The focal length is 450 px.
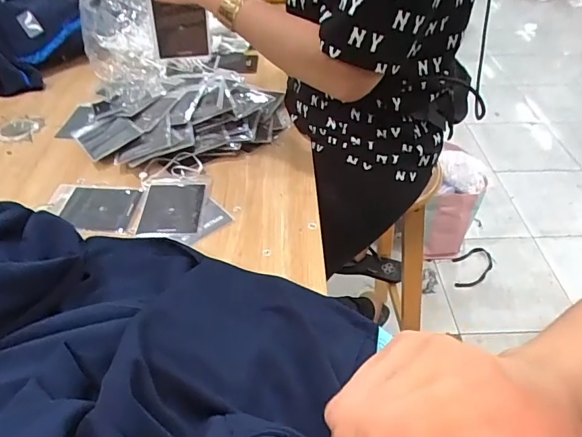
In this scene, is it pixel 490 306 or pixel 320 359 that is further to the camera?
pixel 490 306

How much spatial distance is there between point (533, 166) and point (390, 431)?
2078 millimetres

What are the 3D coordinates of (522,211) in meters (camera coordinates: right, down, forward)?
(0.899, -0.026, 1.748)

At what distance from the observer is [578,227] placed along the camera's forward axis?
1698 millimetres

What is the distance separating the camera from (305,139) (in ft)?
2.470

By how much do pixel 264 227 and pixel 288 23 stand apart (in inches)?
10.12

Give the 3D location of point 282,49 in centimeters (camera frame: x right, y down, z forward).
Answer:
(-1.0, -20.2, 54.2)

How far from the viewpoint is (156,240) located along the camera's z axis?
578 millimetres

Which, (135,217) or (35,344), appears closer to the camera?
(35,344)

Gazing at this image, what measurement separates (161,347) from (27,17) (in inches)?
32.99

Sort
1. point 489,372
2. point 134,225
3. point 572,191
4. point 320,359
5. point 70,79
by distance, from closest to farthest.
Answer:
1. point 489,372
2. point 320,359
3. point 134,225
4. point 70,79
5. point 572,191

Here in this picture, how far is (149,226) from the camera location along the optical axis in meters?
0.602

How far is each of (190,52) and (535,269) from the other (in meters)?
1.352

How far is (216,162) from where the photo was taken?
70.5cm

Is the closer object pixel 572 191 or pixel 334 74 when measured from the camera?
pixel 334 74

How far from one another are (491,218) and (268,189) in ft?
4.303

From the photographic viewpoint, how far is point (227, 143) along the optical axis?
28.25 inches

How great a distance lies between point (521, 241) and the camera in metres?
1.641

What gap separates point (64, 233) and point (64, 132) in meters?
0.373

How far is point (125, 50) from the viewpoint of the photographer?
3.014 ft

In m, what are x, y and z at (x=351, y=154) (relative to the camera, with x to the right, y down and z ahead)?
(0.091, -0.096, 0.681)

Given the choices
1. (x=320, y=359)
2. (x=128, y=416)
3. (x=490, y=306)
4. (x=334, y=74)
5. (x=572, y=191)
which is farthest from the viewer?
(x=572, y=191)

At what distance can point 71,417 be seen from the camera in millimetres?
286
